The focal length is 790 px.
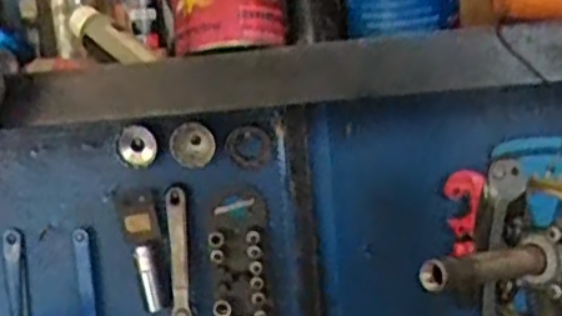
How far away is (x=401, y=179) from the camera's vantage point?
89.8 centimetres

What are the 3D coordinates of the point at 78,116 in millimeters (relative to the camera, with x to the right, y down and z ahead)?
(-188, -38, 727)

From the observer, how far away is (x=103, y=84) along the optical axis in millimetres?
698

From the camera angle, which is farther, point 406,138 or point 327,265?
point 327,265

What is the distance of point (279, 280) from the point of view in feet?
3.126

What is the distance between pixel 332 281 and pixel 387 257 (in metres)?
0.082

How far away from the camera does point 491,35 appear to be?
26.58 inches

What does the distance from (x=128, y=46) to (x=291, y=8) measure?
16.3 centimetres

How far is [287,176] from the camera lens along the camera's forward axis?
934mm

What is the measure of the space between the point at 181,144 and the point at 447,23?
13.46 inches

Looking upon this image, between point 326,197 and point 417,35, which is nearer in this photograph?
point 417,35

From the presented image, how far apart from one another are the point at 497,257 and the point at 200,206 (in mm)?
384

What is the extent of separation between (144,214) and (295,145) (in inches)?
7.63

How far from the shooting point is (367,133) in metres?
0.873

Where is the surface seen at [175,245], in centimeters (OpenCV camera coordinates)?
(-12.4, 10.2, 92.0)

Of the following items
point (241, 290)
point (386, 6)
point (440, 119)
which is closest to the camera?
point (386, 6)

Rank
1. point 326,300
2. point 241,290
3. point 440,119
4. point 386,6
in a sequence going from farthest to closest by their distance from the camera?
1. point 326,300
2. point 241,290
3. point 440,119
4. point 386,6

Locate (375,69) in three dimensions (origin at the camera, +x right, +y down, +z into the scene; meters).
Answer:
(0.081, -0.076, 0.696)

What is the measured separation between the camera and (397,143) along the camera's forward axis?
891 mm

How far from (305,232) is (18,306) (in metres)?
0.365

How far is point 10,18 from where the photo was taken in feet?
3.012

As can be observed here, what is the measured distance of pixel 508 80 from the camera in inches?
27.45

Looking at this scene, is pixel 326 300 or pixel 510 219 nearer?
pixel 510 219
